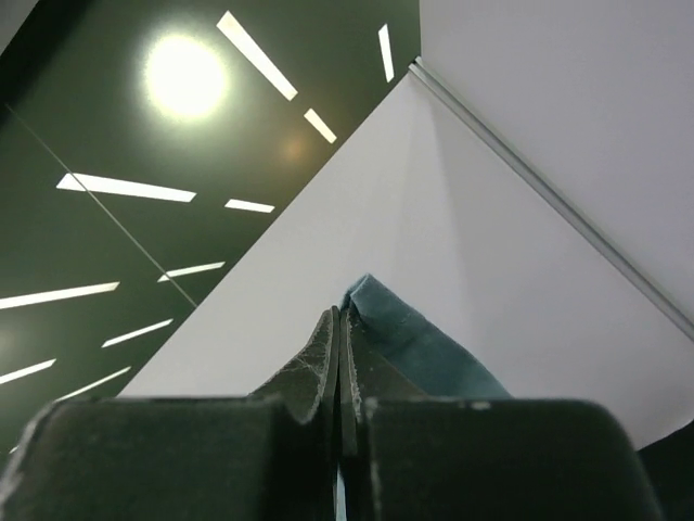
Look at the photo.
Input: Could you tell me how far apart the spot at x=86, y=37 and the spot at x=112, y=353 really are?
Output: 1.48 meters
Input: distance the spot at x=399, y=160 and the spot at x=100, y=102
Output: 1.04 meters
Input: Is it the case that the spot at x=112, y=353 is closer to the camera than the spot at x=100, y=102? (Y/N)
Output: N
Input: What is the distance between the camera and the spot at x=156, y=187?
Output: 1.68 meters
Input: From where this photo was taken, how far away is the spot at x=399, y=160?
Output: 0.93 meters
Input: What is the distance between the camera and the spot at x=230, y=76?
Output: 1.48 meters
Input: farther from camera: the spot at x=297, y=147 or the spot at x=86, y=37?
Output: The spot at x=297, y=147
